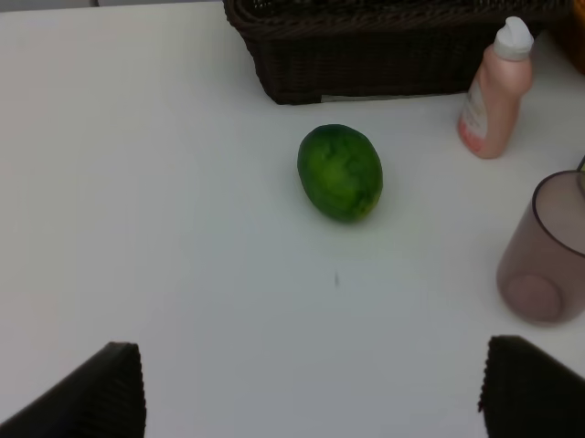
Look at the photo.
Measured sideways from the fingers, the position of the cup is 15cm to the right.
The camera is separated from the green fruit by 42cm.
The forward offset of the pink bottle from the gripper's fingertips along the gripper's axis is 34cm.
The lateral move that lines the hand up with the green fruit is 3cm to the right.
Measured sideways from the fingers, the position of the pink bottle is 16cm to the right.
